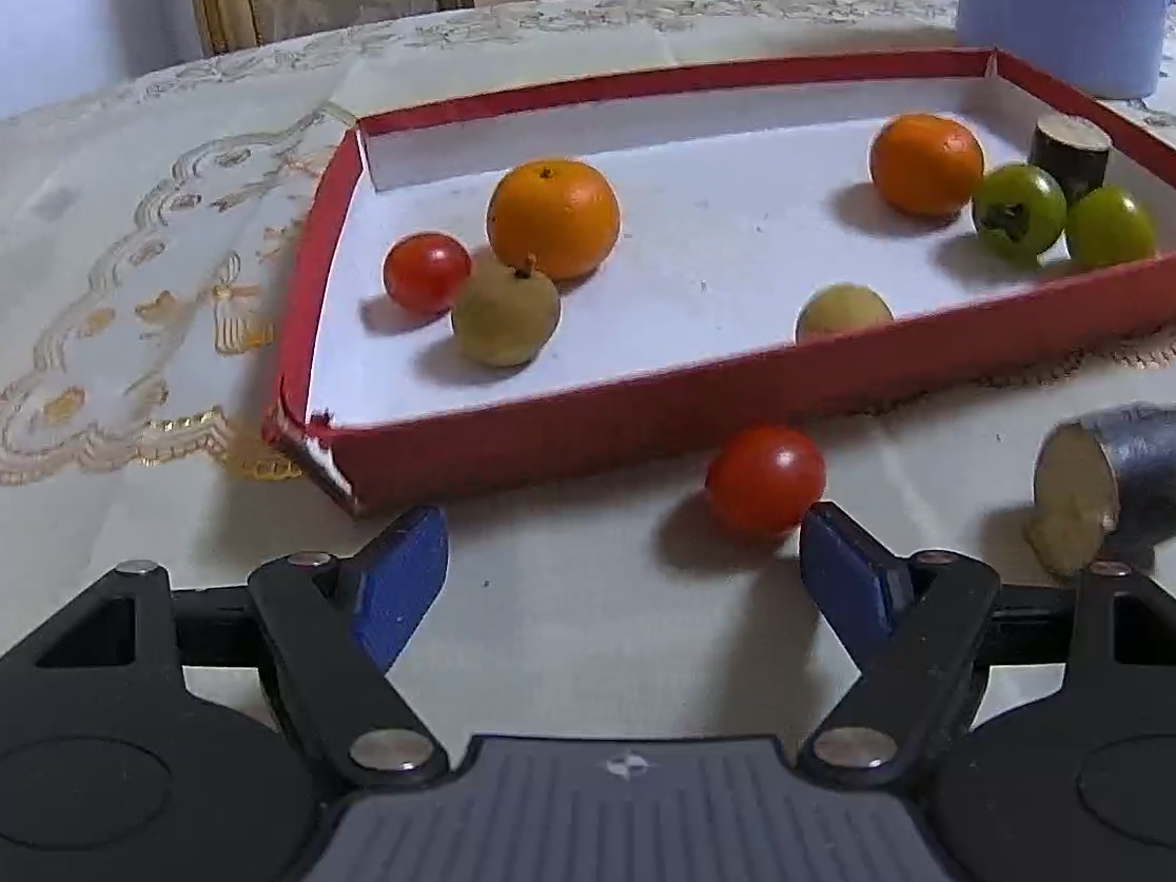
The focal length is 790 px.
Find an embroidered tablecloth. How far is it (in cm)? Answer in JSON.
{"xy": [53, 281], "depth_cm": 28.9}
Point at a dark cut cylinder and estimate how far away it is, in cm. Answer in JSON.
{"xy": [1122, 475], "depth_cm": 13.5}
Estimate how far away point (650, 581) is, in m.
0.163
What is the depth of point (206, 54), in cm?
79.0
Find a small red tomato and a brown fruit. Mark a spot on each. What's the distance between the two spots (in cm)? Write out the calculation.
Small red tomato: pixel (427, 273), depth: about 23.4 cm
Brown fruit: pixel (506, 310), depth: about 21.2 cm
Difference across the image: about 3.0 cm
Depth difference = 23.4 - 21.2 = 2.2 cm
Straight-line distance = sqrt(difference across the image^2 + depth difference^2) = sqrt(3.0^2 + 2.2^2) = 3.7 cm
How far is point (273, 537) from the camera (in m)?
0.173
